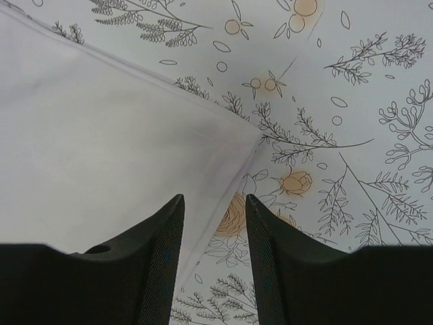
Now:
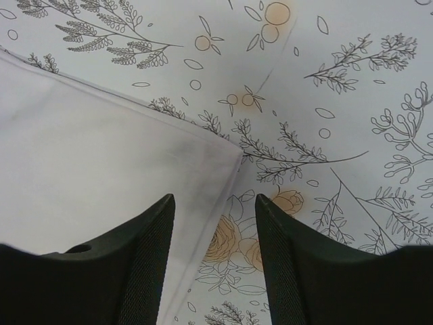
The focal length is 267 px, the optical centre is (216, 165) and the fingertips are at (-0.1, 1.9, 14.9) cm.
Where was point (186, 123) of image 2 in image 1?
[209, 103]
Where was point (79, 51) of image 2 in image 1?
[107, 23]
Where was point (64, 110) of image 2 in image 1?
[87, 81]
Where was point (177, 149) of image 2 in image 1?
[198, 128]
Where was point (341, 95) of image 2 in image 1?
[355, 87]
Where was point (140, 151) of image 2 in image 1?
[162, 127]
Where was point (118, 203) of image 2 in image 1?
[136, 178]
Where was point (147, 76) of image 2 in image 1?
[175, 55]
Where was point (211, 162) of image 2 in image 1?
[230, 142]
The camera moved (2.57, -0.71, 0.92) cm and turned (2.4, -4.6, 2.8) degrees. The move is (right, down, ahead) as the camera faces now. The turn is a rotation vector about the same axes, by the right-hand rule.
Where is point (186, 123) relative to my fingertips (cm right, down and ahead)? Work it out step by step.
In image 1: (209, 103)
Lens distortion: small
Corrected for the turn = (209, 103) rotated by (-2.4, 4.6, -2.8) degrees = (228, 115)
Shift in x = 228 - 186 = 42 px
Pixels from centre = 228 - 216 = 12 px
Depth = (focal length × move right - pixels from centre × move ahead) / shift = (267 × 2.57 - 12 × 0.92) / 42 = (686.19 - 11.04) / 42 = 675.15 / 42 = 16.1 cm
Right of the camera = (x - centre x) × depth / focal length = (186 - 216) × 16.1 / 267 = -1.8 cm
Down from the camera = (y - centre y) × depth / focal length = (123 - 165) × 16.1 / 267 = -2.5 cm
From the fingertips = (right, down, depth) - fingertips = (-1.8, -2.5, 16.1) - (-0.1, 1.9, 14.9) = (-1.7, -4.4, 1.2) cm
Between the fingers? no
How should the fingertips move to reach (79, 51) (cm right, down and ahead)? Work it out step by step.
In image 1: (107, 23)
Lens distortion: small
Corrected for the turn = (107, 23) rotated by (-2.4, 4.6, -2.8) degrees = (127, 46)
Shift in x = 127 - 79 = 48 px
Pixels from centre = 127 - 216 = -89 px
Depth = (focal length × move right - pixels from centre × move ahead) / shift = (267 × 2.57 - (-89) × 0.92) / 48 = (686.19 - (-81.88)) / 48 = 768.07 / 48 = 16.0 cm
Right of the camera = (x - centre x) × depth / focal length = (79 - 216) × 16.0 / 267 = -8.2 cm
Down from the camera = (y - centre y) × depth / focal length = (51 - 165) × 16.0 / 267 = -6.8 cm
From the fingertips = (right, down, depth) - fingertips = (-8.2, -6.8, 16.0) - (-0.1, 1.9, 14.9) = (-8.1, -8.7, 1.1) cm
Between the fingers? no
